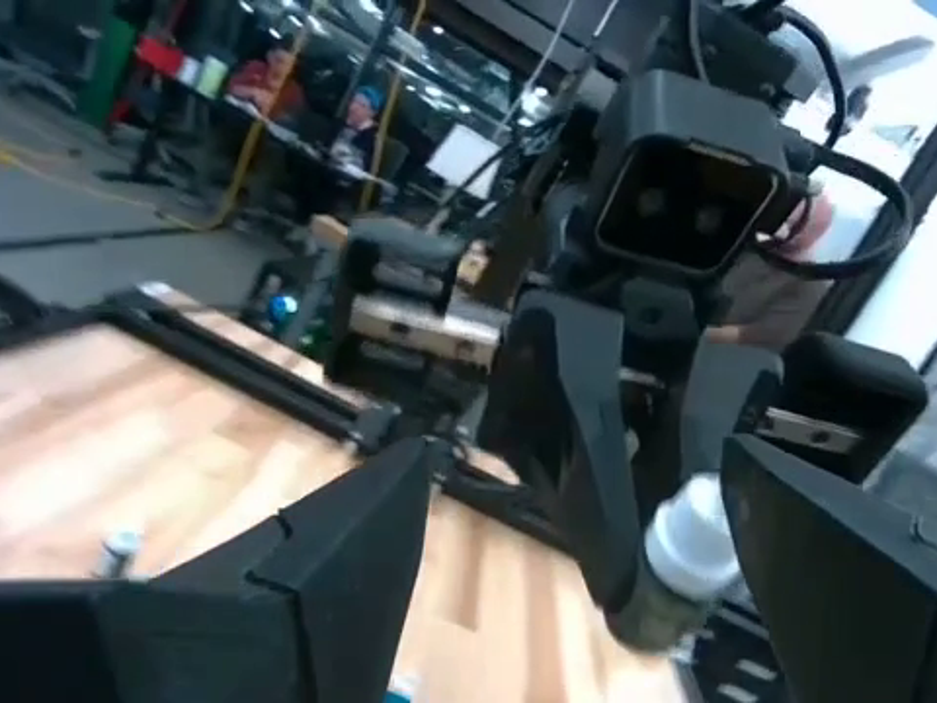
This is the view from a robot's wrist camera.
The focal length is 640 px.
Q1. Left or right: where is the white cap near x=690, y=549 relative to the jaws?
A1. right

